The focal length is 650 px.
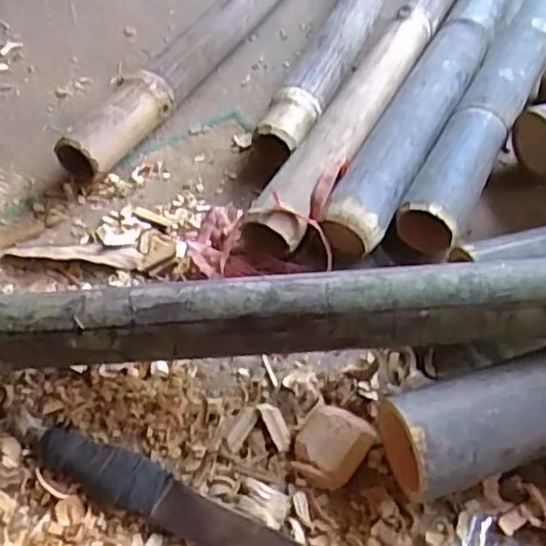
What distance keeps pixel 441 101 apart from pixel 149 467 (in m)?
0.475

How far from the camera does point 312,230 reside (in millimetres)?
592

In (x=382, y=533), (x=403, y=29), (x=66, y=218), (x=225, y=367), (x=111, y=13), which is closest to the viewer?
(x=382, y=533)

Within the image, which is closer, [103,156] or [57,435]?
[57,435]

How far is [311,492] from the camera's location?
499 mm

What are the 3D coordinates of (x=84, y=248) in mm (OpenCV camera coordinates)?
(-182, -24, 620)

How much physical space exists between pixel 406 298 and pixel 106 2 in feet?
2.131

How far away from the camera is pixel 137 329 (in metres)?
0.490

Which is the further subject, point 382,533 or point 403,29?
point 403,29

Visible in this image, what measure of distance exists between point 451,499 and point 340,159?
313 mm

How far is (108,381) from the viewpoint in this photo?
1.774 ft

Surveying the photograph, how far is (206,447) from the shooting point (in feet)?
1.701

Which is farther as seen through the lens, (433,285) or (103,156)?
(103,156)

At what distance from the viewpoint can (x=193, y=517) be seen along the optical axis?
478 mm

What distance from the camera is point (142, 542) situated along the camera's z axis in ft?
1.568

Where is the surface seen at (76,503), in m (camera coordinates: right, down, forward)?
(-0.146, 0.170, 0.491)

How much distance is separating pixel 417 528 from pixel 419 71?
47.9 centimetres

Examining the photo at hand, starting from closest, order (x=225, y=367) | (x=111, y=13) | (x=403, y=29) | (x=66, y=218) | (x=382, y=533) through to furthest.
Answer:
(x=382, y=533), (x=225, y=367), (x=66, y=218), (x=403, y=29), (x=111, y=13)

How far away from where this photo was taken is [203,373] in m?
0.554

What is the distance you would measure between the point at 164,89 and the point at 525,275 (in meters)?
0.430

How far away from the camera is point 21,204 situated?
66.8 cm

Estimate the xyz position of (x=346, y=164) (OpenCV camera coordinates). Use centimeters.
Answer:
(7.3, -10.7, 63.2)

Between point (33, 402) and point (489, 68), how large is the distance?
0.590 metres
